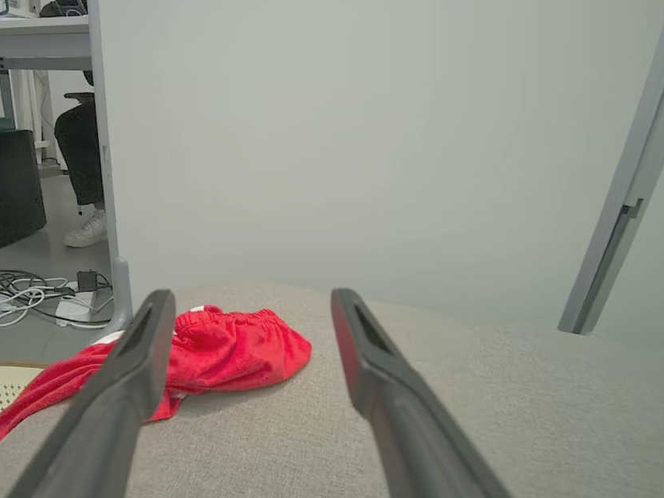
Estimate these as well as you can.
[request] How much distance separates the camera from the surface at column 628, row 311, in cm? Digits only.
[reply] 80.8
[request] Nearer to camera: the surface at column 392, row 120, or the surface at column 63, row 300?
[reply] surface at column 392, row 120
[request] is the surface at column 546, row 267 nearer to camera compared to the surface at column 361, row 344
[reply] No.
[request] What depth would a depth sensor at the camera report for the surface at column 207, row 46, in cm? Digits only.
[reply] 73.7
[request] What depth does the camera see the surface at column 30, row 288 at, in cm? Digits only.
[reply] 111.5
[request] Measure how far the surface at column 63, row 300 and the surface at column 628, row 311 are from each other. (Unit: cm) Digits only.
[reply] 142.1
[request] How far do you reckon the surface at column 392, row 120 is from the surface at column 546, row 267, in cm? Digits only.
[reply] 39.1
